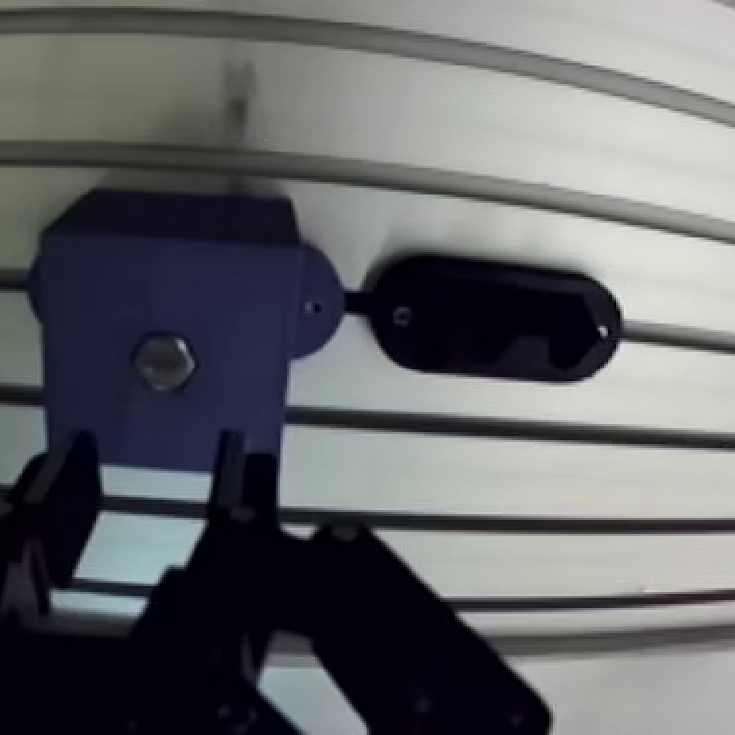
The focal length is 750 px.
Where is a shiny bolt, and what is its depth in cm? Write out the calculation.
Location: (165, 358)
Edge pixels: (133, 362), (196, 362)
Apparent span = 196 - 133 = 63 px
Physical span ≈ 1.8 cm
Distance from the camera = focal length * physical span / apparent span = 750 * 1.8 / 63 = 21.4 cm
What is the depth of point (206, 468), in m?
0.233
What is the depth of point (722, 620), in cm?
37.6
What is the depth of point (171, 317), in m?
0.212
